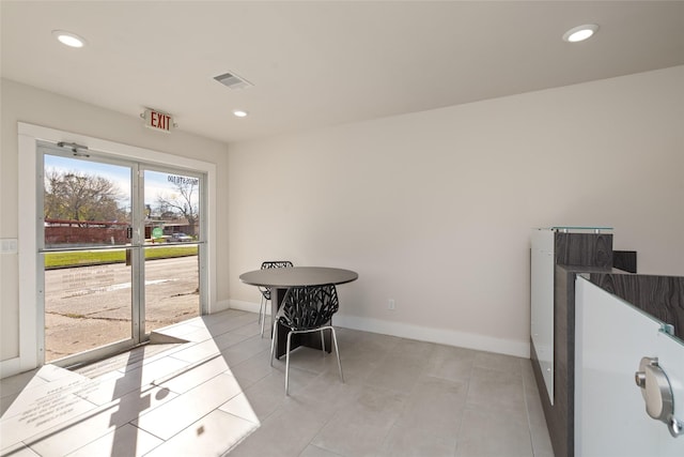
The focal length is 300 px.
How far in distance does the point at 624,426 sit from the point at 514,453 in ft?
3.80

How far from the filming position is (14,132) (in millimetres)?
2625

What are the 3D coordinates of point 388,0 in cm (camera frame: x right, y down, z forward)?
(27, -132, 171)

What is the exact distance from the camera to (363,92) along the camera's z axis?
2918 mm

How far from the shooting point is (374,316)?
3.67 m

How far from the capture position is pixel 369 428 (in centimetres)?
192

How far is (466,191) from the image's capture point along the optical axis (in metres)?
3.18

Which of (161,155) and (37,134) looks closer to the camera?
(37,134)

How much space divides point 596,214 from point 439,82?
1.84 m

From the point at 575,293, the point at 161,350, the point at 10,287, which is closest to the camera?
the point at 575,293

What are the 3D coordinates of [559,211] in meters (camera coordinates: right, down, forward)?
(2.05, -0.16, 2.79)

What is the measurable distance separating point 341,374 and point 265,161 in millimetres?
3170

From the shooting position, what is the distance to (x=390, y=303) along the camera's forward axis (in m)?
3.56

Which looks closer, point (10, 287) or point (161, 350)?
point (10, 287)

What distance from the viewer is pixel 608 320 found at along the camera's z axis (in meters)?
0.98

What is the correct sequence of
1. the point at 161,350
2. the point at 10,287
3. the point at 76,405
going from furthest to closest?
the point at 161,350
the point at 10,287
the point at 76,405

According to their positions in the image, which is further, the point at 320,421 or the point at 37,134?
the point at 37,134

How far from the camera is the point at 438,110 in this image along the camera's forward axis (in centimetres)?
330

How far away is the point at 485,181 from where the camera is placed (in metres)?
3.09

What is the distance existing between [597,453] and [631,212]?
2.36 meters

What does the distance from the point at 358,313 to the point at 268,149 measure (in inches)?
105

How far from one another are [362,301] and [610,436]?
287 centimetres

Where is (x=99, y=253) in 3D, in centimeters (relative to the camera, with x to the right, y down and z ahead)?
(-264, 27, 323)
